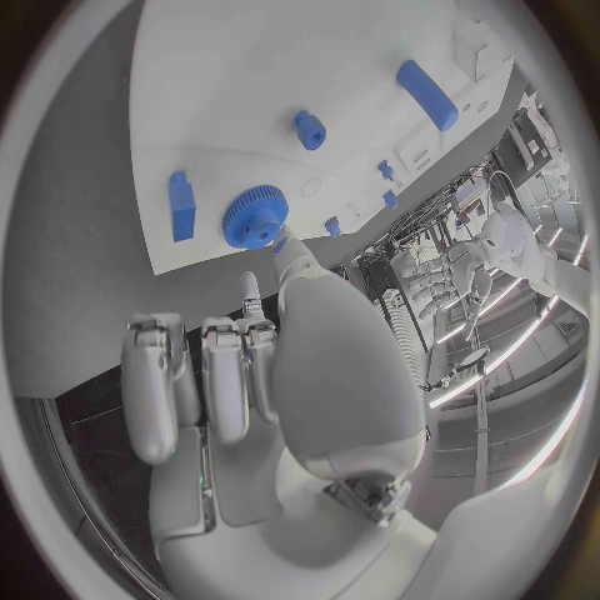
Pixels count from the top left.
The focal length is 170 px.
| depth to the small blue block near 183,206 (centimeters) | 6.7 |
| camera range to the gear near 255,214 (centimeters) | 12.5 |
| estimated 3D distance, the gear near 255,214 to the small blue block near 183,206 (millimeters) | 65 |
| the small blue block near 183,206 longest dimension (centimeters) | 3.2 |
